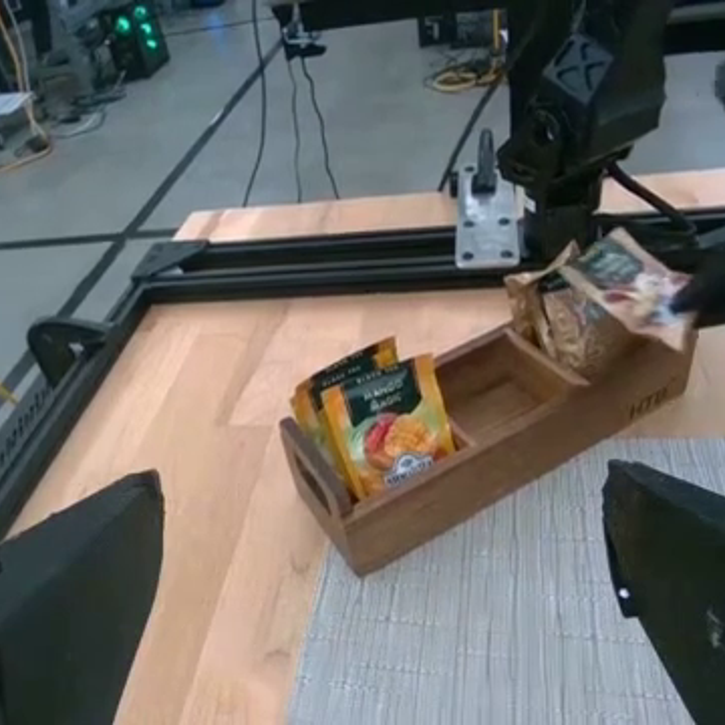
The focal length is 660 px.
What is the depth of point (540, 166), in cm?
46.0
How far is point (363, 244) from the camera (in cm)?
58.4
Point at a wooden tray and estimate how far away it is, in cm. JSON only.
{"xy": [385, 524], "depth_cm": 33.1}
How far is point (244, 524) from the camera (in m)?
0.390
